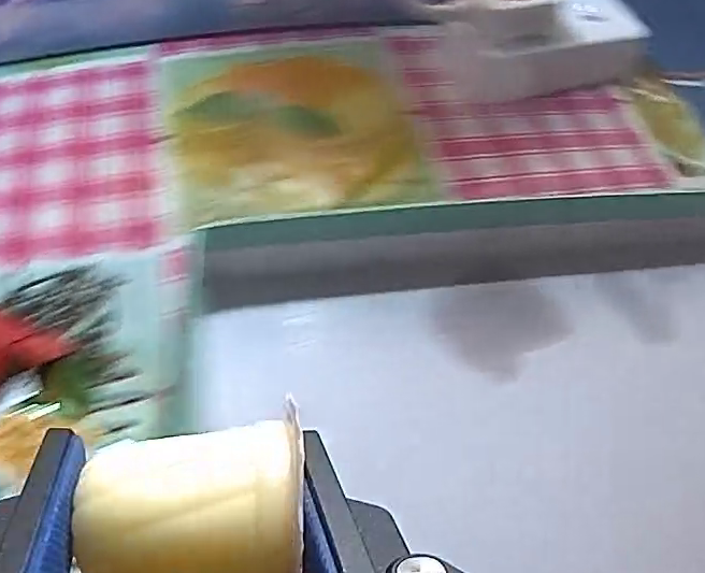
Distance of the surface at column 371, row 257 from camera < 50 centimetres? yes
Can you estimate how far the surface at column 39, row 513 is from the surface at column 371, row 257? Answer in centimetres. around 18.4 centimetres
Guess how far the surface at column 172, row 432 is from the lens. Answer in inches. around 8.5 inches
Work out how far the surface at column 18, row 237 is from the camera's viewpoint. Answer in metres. around 0.251 metres
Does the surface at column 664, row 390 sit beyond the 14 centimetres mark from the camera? yes
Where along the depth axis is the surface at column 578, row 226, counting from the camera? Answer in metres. around 0.262 metres
